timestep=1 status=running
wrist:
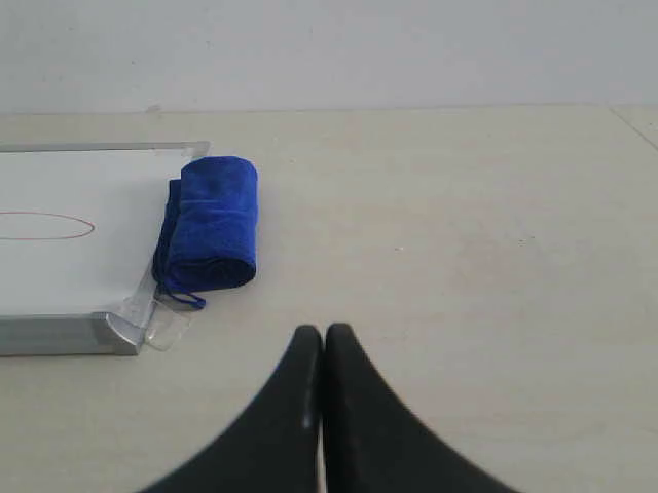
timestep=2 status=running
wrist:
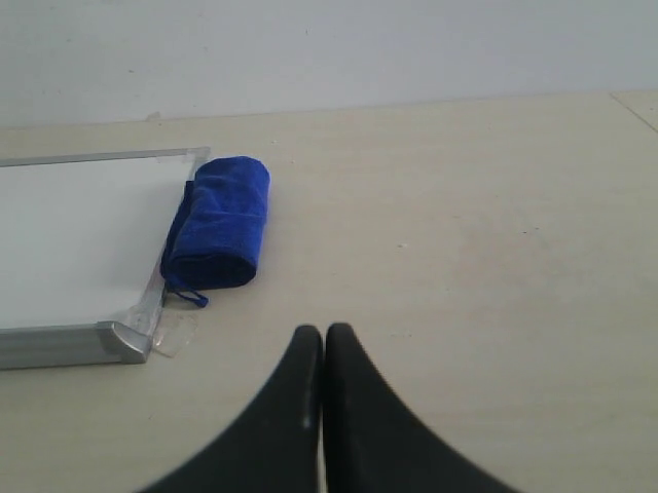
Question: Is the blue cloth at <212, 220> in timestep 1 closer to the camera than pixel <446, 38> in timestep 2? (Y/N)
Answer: Y.

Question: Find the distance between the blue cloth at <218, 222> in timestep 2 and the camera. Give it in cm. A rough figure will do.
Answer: Roughly 40 cm.

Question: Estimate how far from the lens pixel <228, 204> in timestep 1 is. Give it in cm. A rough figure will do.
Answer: Roughly 42 cm.

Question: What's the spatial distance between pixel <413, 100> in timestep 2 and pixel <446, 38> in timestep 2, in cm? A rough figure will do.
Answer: Roughly 9 cm.

